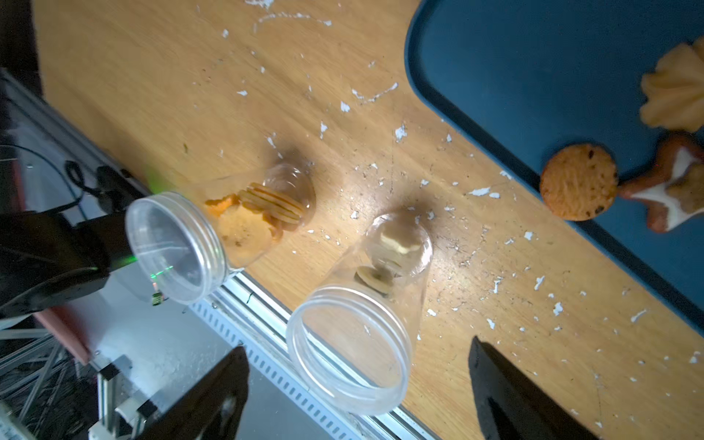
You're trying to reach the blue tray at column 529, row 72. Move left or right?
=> right
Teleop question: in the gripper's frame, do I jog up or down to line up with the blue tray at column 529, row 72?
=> up
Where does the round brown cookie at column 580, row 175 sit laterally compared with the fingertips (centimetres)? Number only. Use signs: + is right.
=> +13
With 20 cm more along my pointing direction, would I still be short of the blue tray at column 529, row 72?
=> no
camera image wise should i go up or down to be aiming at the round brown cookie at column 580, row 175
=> up
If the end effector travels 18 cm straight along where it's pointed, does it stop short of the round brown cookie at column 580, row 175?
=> no
